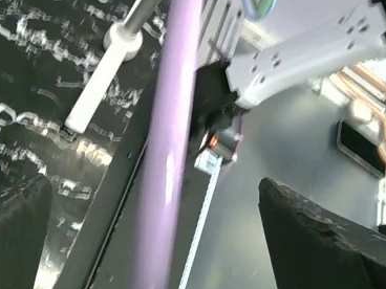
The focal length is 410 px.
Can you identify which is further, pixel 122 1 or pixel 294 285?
pixel 122 1

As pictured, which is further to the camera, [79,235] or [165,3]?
[165,3]

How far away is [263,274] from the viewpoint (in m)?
0.665

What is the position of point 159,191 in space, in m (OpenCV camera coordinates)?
(-0.010, 0.013, 0.118)

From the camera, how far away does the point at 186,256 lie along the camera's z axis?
23.71 inches

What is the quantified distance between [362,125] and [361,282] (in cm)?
91.7

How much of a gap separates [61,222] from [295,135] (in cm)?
48.5

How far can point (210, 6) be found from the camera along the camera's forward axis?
810 millimetres

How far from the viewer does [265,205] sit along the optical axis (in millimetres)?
141

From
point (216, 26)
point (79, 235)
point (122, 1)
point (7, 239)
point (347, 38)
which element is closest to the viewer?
point (7, 239)

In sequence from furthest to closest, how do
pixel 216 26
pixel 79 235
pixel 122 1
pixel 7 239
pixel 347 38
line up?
1. pixel 216 26
2. pixel 122 1
3. pixel 79 235
4. pixel 347 38
5. pixel 7 239

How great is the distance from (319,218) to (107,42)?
0.590 metres

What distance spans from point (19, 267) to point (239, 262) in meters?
0.569

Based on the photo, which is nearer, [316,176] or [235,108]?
[235,108]

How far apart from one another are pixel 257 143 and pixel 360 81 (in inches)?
15.61

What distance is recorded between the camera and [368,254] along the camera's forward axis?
81 mm

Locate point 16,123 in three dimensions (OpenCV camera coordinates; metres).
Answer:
(-0.239, -0.029, 0.534)

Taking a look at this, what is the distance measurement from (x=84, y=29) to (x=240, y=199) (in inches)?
14.93

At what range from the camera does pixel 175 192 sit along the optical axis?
4.70 inches

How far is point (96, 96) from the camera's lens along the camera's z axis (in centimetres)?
59.1

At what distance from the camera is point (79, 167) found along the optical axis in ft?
1.846

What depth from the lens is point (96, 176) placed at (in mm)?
573

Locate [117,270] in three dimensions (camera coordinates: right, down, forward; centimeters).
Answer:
(-10.0, 16.8, 54.4)
